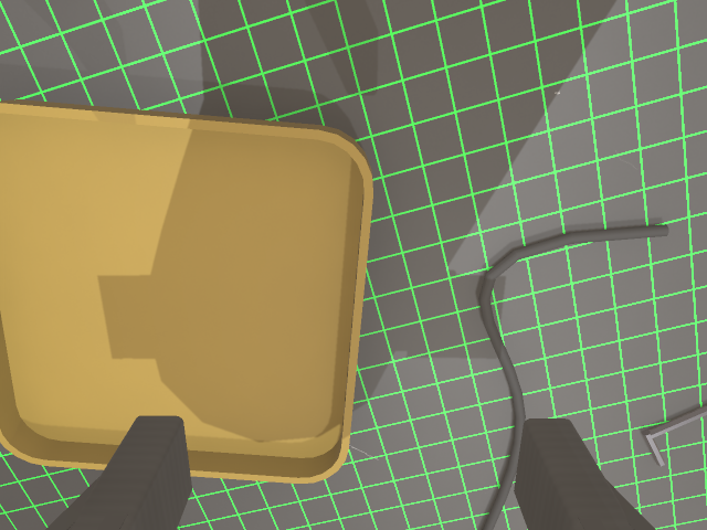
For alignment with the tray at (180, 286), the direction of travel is left.
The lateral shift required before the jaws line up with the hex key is 5.0 inches to the right.
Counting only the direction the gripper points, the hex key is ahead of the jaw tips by 3.6 inches.
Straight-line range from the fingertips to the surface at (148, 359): 5.0 inches.
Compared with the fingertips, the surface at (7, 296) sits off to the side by 5.0 inches to the left.
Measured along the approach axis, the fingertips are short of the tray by 3.6 inches.
